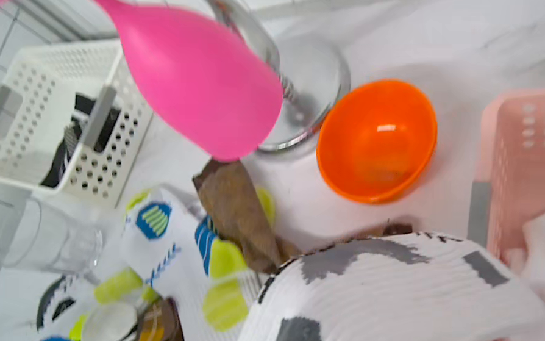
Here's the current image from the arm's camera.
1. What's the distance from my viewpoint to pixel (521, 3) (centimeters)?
Roughly 38.9 centimeters
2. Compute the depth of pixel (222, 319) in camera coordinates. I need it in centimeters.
Roughly 41.0 centimeters
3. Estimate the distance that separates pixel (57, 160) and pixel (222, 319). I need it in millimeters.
Roughly 414 millimeters
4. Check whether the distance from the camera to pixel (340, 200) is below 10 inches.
No
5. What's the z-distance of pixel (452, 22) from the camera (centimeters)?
Roughly 42.4 centimeters
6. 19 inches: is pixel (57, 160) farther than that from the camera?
Yes
